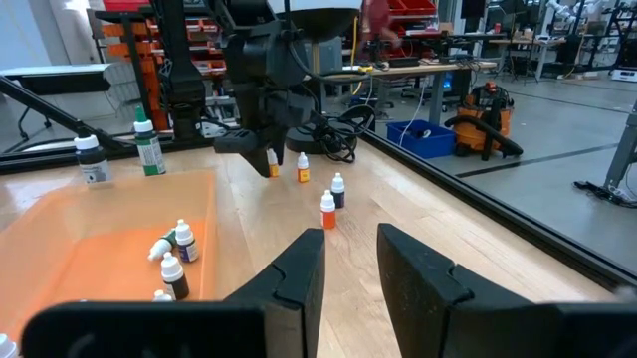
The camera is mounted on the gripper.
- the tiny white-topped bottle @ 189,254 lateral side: left
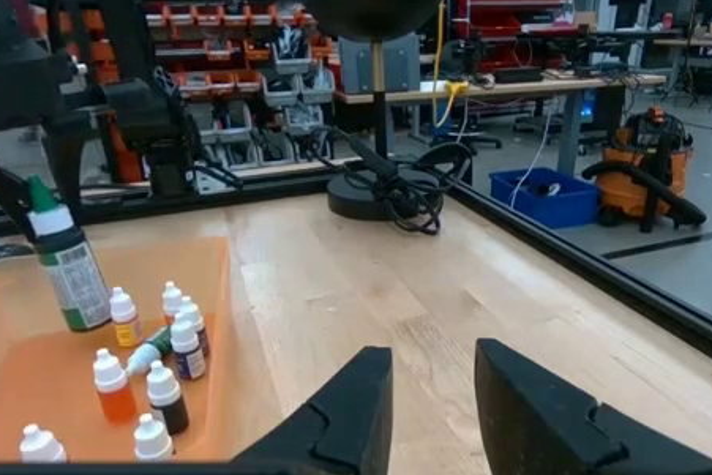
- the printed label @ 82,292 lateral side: left
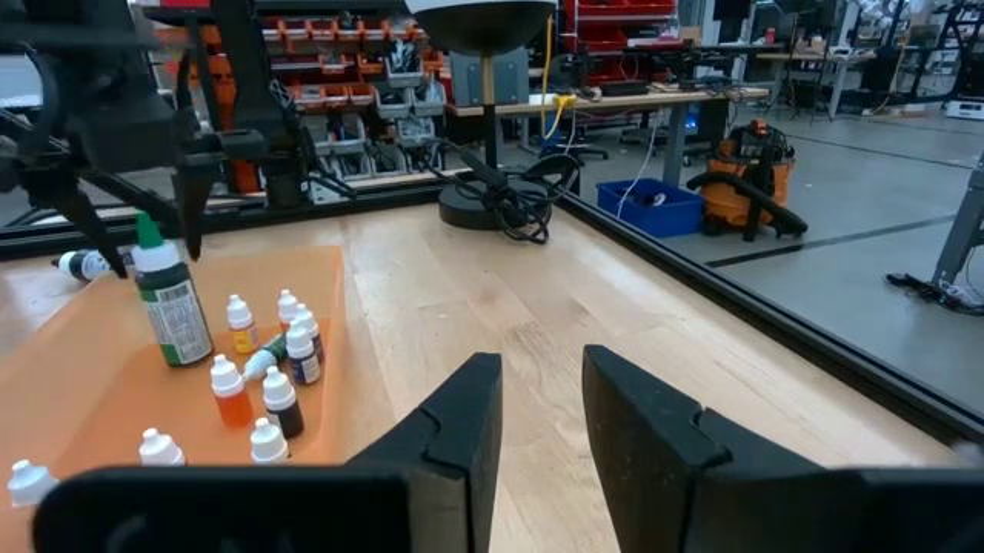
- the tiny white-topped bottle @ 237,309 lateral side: left
